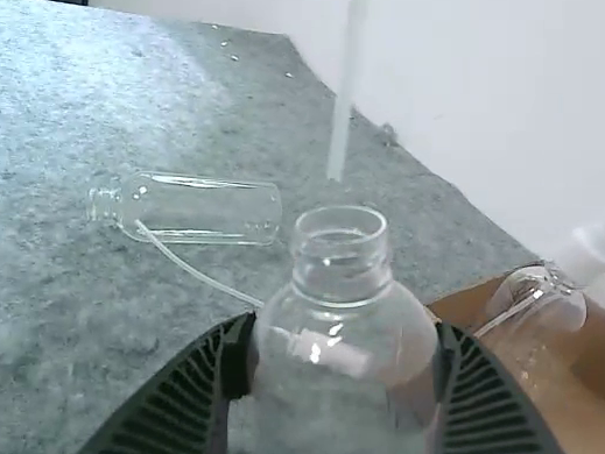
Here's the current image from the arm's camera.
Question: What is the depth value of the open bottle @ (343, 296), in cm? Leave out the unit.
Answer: 11.2

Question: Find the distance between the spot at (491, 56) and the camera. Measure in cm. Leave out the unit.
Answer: 52.3

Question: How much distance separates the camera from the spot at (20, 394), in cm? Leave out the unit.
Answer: 22.6

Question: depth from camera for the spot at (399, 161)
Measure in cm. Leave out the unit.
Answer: 57.8

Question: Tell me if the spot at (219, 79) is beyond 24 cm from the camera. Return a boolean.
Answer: true

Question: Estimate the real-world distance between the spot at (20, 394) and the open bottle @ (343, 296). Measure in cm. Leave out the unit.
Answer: 17.8

